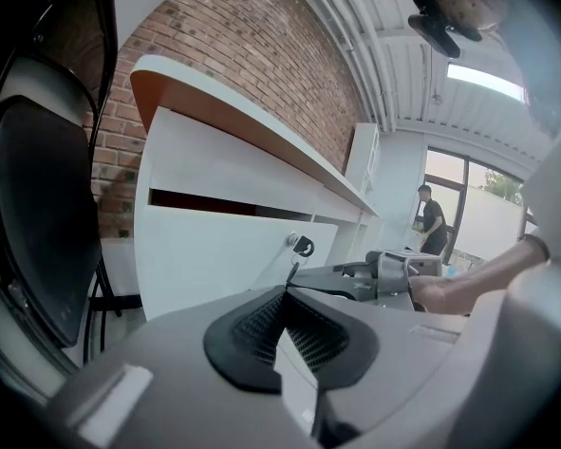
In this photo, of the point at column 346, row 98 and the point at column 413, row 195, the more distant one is the point at column 413, row 195.
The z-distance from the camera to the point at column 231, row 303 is 8 centimetres.
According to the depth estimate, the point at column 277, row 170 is 22 centimetres from the camera.
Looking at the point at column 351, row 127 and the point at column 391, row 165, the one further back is the point at column 391, row 165.
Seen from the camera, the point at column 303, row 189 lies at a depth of 28 centimetres.
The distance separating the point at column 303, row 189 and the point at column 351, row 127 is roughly 202 centimetres.
